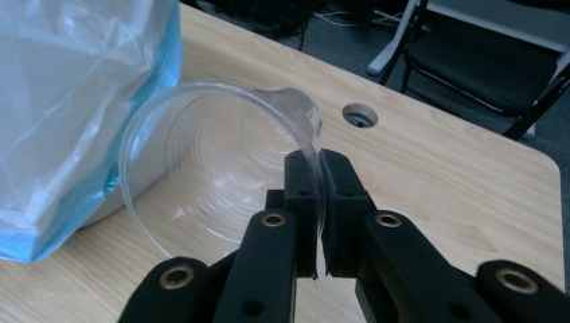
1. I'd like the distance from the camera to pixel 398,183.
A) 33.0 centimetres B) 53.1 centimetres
A) 33.0 centimetres
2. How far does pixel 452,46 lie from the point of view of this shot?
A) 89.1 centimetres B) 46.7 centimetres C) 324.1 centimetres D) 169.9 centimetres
A) 89.1 centimetres
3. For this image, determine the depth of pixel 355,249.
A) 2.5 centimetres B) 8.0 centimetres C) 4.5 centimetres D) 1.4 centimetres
B) 8.0 centimetres
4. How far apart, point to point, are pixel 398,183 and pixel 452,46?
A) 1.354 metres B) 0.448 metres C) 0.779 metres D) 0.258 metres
C) 0.779 metres
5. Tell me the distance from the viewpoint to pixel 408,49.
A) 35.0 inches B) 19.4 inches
A) 35.0 inches
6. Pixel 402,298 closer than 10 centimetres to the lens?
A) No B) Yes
B) Yes
